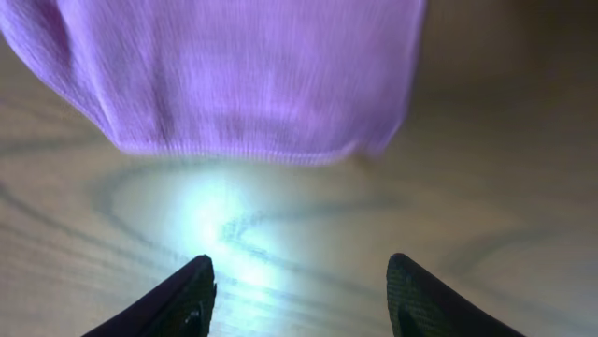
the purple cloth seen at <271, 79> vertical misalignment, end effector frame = Up: 0.043 m.
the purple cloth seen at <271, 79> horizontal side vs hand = Left.
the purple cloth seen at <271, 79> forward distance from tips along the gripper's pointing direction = 0.119 m.
